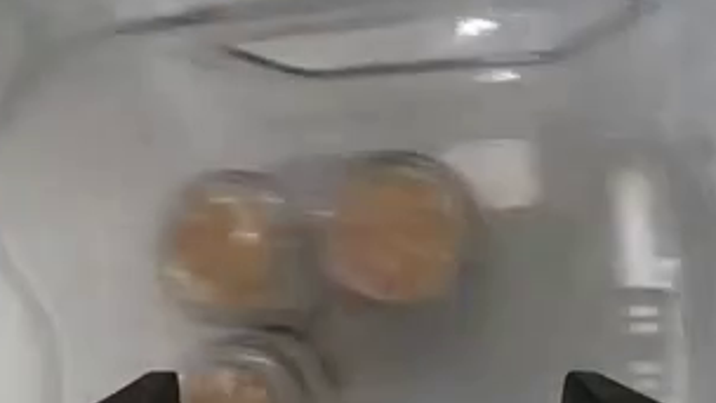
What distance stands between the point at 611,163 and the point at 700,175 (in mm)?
24

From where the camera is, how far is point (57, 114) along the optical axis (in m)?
0.259

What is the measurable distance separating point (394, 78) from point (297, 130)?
34mm

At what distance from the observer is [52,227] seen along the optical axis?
0.256 meters

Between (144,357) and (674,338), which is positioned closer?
(674,338)

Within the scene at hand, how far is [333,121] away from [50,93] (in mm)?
100

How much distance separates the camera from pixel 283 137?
0.244 metres

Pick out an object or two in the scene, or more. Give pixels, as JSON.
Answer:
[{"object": "small tan-brown jars", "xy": [335, 239]}]

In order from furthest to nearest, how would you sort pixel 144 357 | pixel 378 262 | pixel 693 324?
pixel 144 357 > pixel 693 324 > pixel 378 262

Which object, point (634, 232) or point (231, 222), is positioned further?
point (634, 232)

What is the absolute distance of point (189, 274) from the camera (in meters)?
0.198

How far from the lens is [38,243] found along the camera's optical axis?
0.257 m

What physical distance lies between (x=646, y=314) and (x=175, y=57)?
6.53 inches

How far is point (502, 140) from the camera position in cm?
23.2

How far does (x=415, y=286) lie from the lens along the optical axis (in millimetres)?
187

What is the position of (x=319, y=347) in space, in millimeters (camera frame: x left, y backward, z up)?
(12, -236, -46)

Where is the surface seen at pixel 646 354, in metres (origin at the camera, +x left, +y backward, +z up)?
(-0.082, -0.221, -0.044)

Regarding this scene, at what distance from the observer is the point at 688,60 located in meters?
0.225
